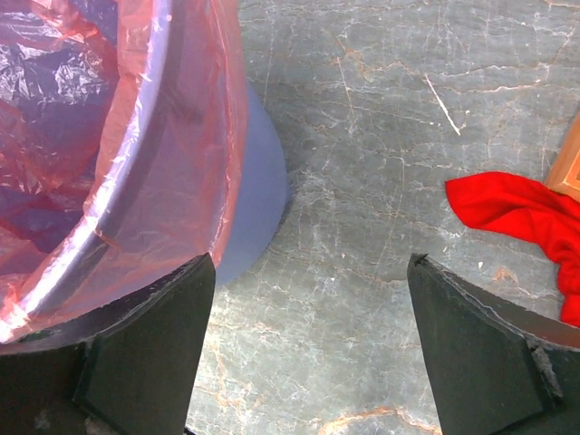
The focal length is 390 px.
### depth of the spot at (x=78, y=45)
~24.6 centimetres

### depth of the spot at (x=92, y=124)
~26.6 centimetres

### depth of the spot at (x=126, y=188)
~11.5 centimetres

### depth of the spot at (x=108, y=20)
~23.4 centimetres

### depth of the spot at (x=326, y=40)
~39.7 centimetres

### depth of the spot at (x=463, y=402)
~9.3 centimetres

